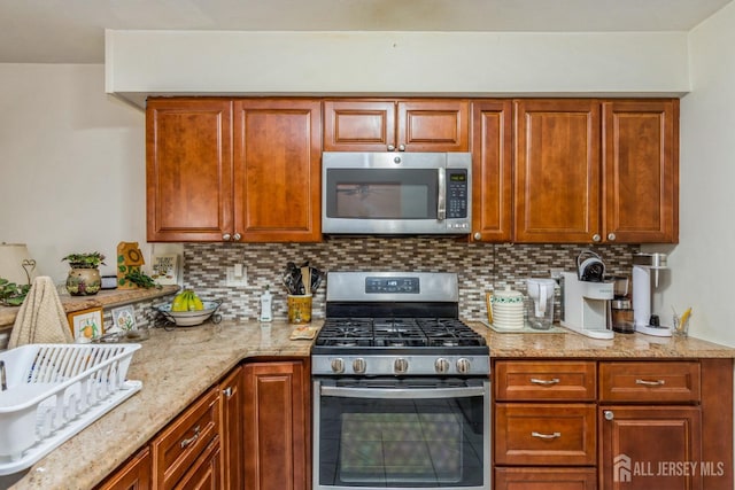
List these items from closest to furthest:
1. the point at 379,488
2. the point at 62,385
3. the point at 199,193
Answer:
1. the point at 62,385
2. the point at 379,488
3. the point at 199,193

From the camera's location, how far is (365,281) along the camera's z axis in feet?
7.55

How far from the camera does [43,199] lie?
7.70 ft

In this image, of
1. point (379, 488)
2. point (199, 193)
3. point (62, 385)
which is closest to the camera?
point (62, 385)

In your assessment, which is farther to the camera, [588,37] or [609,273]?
[609,273]

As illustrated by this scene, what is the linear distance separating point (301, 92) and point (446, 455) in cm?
184

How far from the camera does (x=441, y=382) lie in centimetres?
173

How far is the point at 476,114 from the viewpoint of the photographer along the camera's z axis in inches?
79.7

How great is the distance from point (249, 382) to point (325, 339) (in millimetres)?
377

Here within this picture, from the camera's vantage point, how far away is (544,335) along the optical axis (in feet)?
6.55

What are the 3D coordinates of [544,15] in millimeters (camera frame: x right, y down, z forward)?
(831, -1075, 1833)

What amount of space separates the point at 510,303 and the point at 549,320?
0.23 metres

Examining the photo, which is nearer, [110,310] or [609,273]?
[110,310]

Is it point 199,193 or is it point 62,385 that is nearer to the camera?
point 62,385

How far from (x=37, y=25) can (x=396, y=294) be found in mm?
2285

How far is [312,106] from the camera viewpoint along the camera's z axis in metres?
2.03

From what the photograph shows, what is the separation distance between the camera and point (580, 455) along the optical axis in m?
1.71

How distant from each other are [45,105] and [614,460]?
3.56 m

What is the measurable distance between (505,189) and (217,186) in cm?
149

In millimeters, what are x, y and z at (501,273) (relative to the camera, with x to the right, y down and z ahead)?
(808, 173, 2363)

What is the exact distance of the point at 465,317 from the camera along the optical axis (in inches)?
92.9

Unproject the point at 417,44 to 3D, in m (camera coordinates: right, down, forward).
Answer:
(0.25, -1.01, 1.97)

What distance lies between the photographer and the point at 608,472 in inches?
67.1
